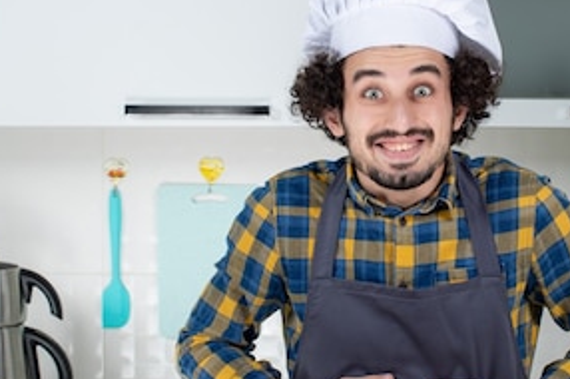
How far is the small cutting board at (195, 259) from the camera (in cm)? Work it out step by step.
Edge pixels: (173, 183), (173, 339)
Real span ≈ 29.4 cm
Span in the image = 339 - 183 = 156 px
Focal length ≈ 1560 px
Depth = focal length × real span / span in the image = 1560 × 29.4 / 156 = 294.0 cm
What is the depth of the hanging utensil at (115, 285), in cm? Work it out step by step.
Edge pixels: (115, 162), (115, 329)
Real span ≈ 31.3 cm
Span in the image = 329 - 162 = 167 px
Depth = focal length × real span / span in the image = 1560 × 31.3 / 167 = 292.4 cm
